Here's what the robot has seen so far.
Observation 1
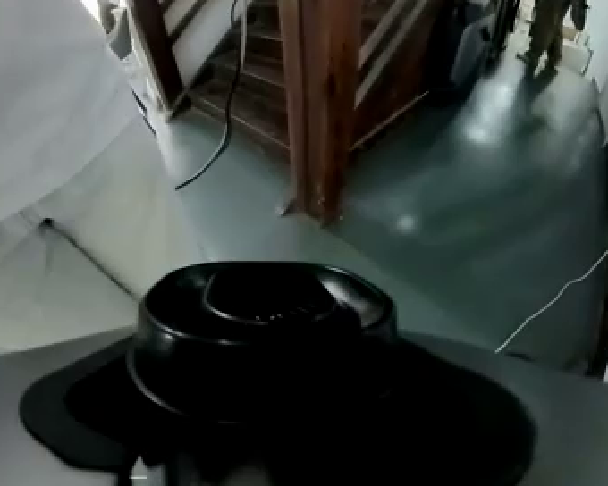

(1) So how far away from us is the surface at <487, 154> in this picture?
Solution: It's 1.335 m away.
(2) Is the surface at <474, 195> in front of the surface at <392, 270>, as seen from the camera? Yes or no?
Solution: No
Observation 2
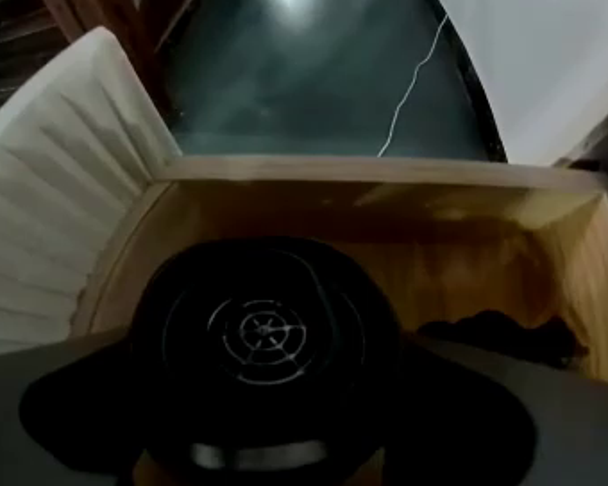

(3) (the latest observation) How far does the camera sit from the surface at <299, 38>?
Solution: I'd estimate 1.017 m.
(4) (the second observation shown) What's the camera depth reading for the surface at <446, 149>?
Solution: 0.897 m, roughly.
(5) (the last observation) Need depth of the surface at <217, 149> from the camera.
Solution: It's about 0.856 m away.
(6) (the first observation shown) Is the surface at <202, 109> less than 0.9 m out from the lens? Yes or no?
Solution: No
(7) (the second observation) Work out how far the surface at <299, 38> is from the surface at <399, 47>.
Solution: The distance is about 0.472 m.
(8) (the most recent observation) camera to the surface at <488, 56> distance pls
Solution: Maybe 0.803 m.
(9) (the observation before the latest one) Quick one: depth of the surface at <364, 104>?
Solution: I'd estimate 1.121 m.
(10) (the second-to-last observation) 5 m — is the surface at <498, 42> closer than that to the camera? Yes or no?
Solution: Yes
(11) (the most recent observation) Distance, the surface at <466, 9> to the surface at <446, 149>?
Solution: Around 0.726 m.
